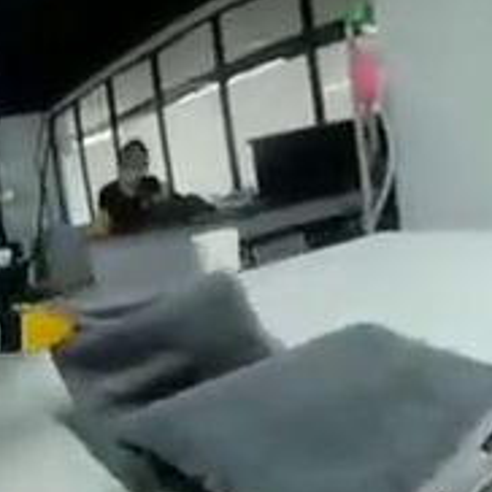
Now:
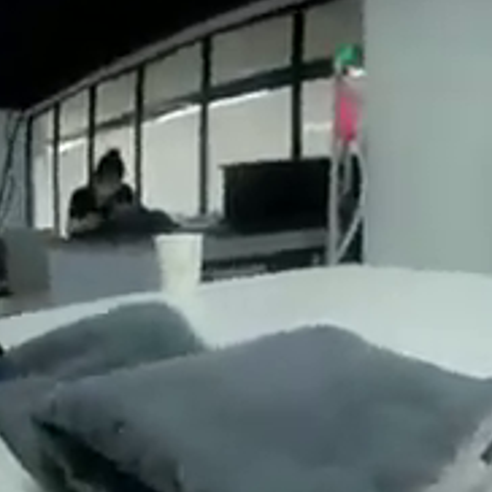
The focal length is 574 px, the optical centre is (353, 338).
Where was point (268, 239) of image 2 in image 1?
[304, 209]
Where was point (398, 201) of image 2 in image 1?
[427, 158]
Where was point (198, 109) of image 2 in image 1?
[217, 86]
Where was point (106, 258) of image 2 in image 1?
[146, 250]
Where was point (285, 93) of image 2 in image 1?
[300, 60]
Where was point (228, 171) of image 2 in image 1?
[255, 145]
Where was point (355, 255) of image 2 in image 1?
[391, 216]
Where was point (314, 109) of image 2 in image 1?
[332, 72]
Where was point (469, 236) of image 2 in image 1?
out of view
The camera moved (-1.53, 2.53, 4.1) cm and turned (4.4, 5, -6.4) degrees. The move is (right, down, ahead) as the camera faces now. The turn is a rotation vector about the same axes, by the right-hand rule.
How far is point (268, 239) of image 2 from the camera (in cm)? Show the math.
In image 1: (304, 209)
Lens distortion: small
Corrected for the turn = (304, 209) rotated by (-4.4, -5, 6.4) degrees = (266, 246)
Parallax in y = 246 - 239 = 7 px, too small to triangulate
Depth by eye ≈ 276.4 cm
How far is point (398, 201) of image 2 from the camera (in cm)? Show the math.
In image 1: (427, 158)
Lens distortion: too large to triangulate
Depth by eye ≈ 281.7 cm
